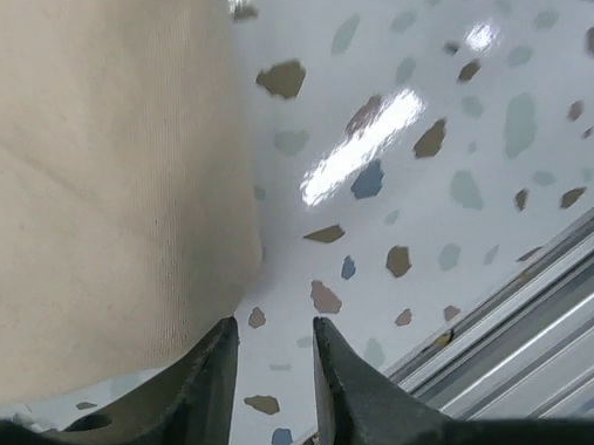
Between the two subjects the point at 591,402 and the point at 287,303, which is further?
the point at 591,402

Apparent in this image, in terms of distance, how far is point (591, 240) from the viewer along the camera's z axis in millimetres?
223

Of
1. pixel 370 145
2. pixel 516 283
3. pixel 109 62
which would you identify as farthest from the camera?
pixel 516 283

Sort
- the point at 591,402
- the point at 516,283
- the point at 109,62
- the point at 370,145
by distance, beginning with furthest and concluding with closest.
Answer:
the point at 591,402
the point at 516,283
the point at 370,145
the point at 109,62

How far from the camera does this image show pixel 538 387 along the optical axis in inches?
9.61

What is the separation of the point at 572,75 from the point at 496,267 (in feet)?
0.300

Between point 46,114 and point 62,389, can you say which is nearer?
point 46,114

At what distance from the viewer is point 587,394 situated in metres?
0.248

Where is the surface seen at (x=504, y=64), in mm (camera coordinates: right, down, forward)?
(88, -66, 195)

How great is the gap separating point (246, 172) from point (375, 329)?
0.101 m

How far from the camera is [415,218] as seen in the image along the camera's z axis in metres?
0.211

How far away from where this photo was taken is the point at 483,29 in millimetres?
190

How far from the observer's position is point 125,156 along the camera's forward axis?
186 mm

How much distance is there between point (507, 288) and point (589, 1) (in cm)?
13.0

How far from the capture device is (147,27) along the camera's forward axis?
173 millimetres

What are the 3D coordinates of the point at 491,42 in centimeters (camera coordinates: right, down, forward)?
(8.1, -7.4, 19.2)

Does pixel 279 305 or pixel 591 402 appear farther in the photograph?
pixel 591 402

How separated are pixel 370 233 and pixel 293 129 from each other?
0.194 ft

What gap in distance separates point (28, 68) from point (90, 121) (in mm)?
28

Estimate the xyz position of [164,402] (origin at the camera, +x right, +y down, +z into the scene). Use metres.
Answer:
(-0.024, 0.032, 0.080)

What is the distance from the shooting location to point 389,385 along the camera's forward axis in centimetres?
8.8

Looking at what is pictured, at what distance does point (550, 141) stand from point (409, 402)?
0.172m

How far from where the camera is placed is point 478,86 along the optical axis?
19.6cm
